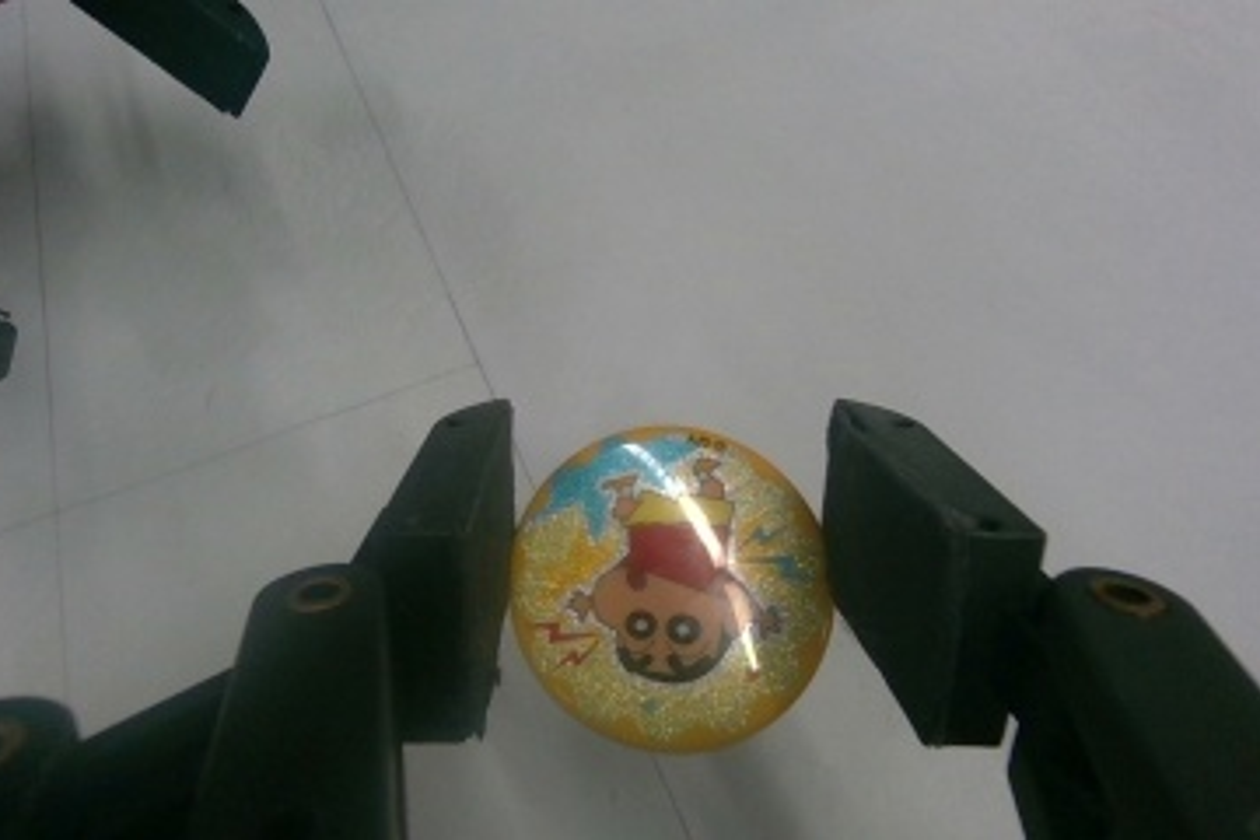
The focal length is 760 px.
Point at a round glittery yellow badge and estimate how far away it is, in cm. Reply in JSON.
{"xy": [670, 561], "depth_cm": 8.3}
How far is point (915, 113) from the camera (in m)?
0.22
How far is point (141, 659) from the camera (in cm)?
13.8
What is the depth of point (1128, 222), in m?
0.19
